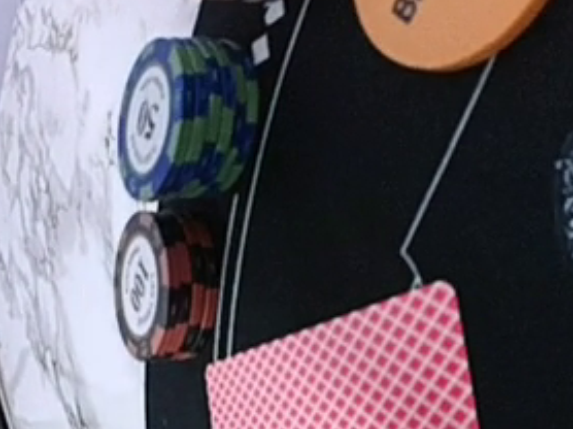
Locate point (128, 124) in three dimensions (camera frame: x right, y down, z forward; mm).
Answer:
(-40, -23, 179)

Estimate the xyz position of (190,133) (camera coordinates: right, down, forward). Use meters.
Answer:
(-0.021, -0.018, 0.155)

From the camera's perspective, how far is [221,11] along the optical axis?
184 millimetres

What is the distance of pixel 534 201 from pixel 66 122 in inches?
10.11

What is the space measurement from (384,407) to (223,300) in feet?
0.205

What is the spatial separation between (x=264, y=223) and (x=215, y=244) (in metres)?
0.023

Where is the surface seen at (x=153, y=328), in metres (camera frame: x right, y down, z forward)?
(-0.034, 0.028, 0.177)

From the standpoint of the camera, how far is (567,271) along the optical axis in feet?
0.303

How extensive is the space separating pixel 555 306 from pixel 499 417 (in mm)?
20

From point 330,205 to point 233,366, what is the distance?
0.051m

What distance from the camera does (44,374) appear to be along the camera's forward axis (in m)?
0.333

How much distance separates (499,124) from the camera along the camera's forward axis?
0.105 meters

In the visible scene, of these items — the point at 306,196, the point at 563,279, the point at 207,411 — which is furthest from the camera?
the point at 207,411

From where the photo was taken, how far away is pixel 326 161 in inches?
5.56

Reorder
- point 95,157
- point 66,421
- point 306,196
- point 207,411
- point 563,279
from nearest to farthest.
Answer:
1. point 563,279
2. point 306,196
3. point 207,411
4. point 95,157
5. point 66,421

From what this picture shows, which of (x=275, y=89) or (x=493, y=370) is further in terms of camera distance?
(x=275, y=89)

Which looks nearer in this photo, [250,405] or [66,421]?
[250,405]

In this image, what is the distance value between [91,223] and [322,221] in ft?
0.512

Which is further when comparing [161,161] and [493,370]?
[161,161]

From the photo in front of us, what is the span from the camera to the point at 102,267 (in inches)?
10.24

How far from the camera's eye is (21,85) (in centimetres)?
41.2

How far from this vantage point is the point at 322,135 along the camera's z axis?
143mm

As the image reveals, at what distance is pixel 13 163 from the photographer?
41.6cm
